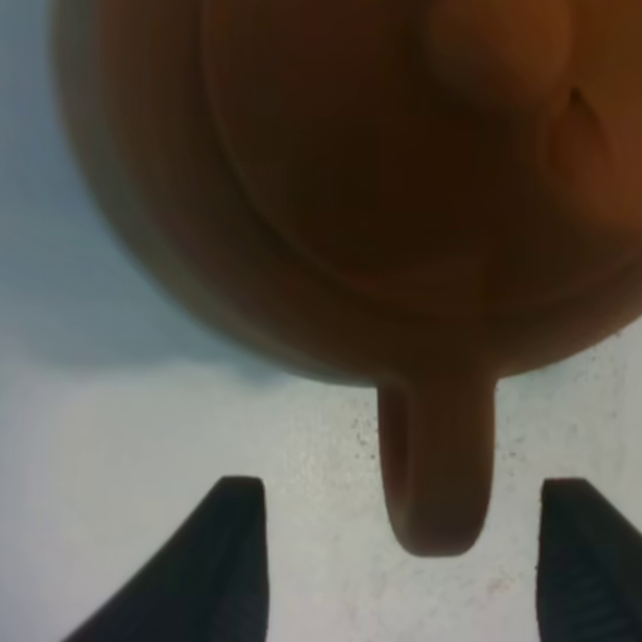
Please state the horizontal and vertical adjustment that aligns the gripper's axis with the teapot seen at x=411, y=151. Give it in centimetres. 0.1 centimetres left, then 5.4 centimetres up
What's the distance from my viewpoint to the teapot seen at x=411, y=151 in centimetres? roughly 8.8 centimetres
